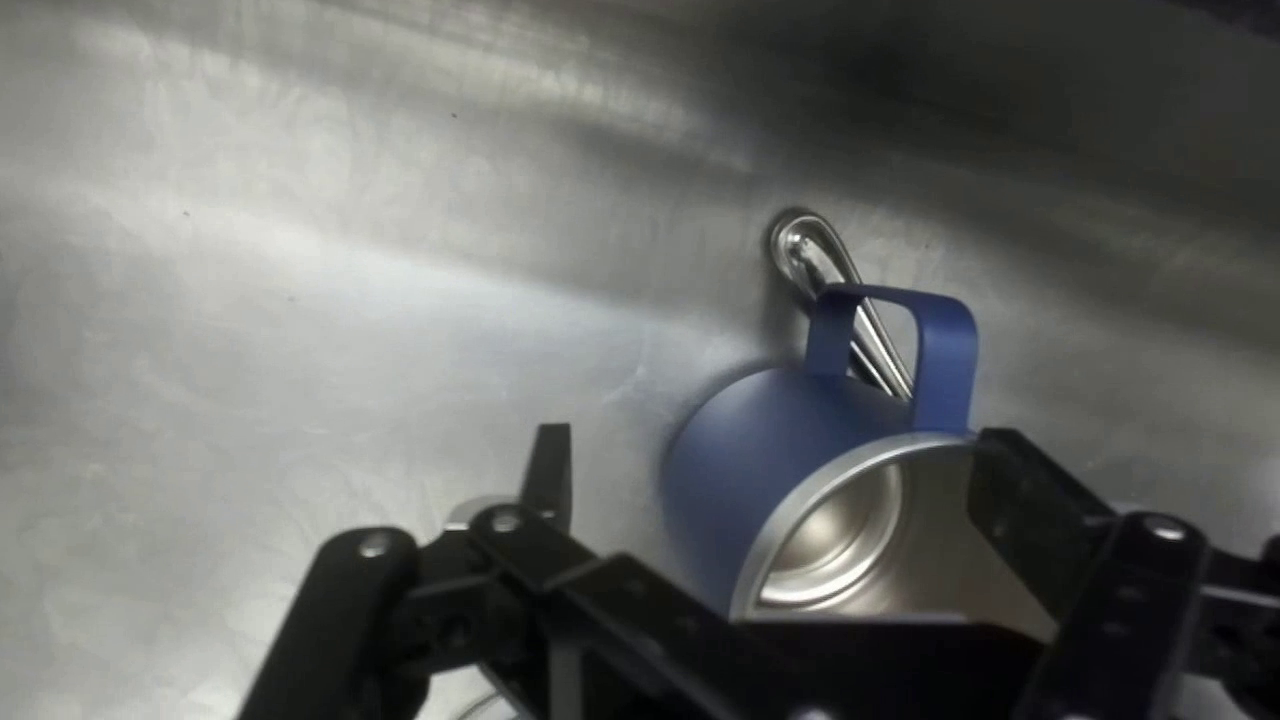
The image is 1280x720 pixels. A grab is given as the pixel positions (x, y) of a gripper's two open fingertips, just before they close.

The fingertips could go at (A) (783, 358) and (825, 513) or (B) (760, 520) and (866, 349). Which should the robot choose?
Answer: A

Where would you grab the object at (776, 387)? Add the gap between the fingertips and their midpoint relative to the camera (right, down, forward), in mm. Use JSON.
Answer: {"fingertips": [[743, 370], [878, 498]], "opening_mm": 53, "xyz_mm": [45, 19, 191]}

